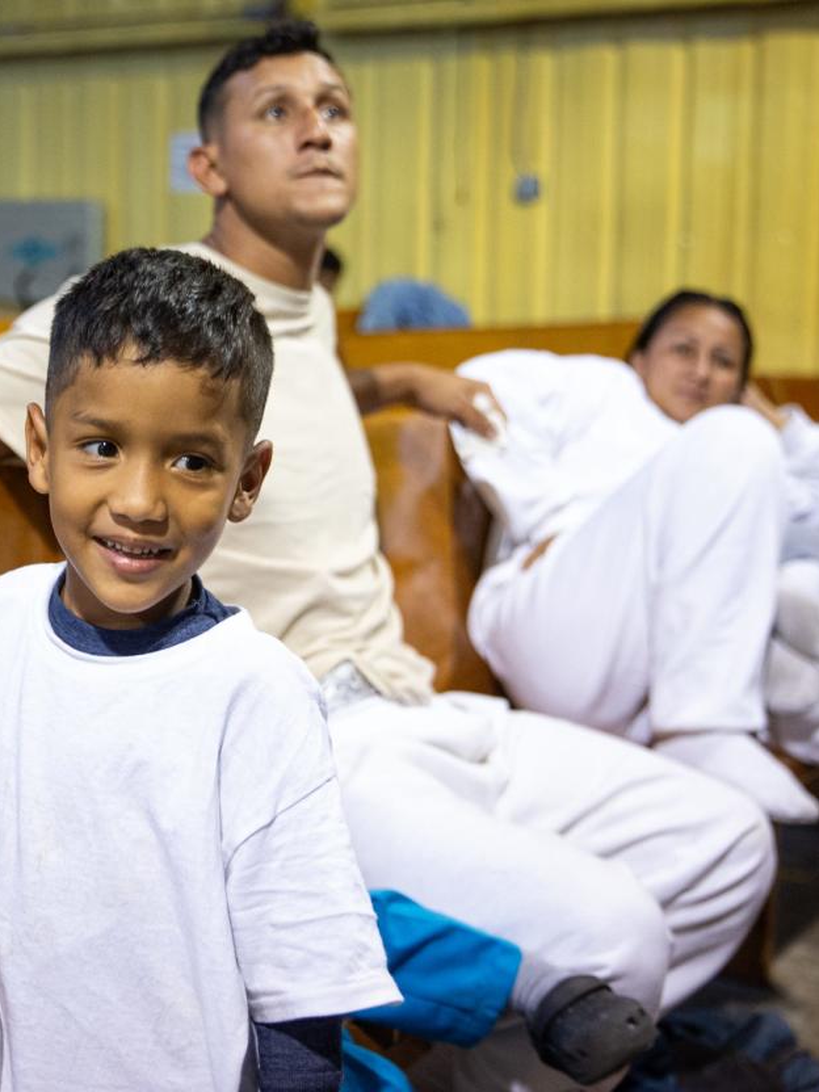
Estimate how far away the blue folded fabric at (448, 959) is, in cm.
171.3
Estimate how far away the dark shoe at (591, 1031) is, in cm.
168.0
